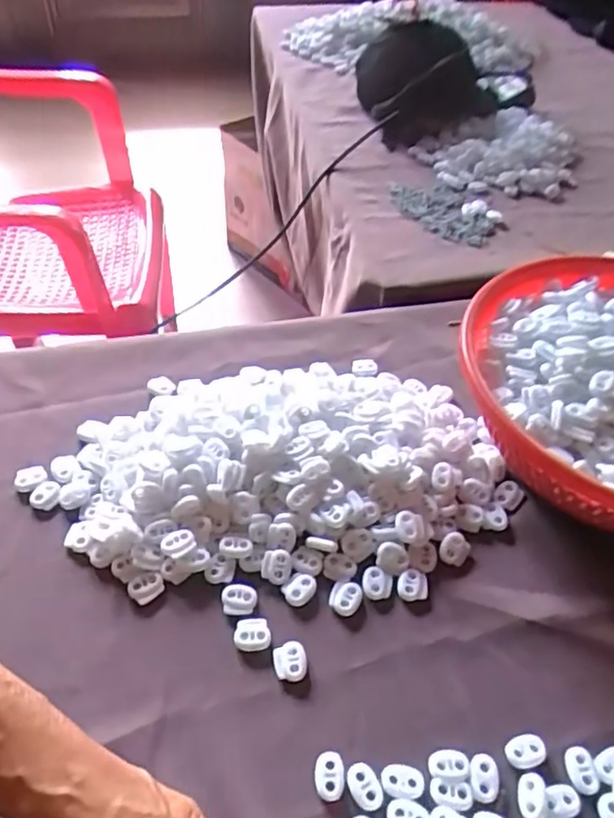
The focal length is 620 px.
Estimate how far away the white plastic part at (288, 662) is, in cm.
37.6
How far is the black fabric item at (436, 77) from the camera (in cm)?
80.8
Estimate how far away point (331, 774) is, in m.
0.33
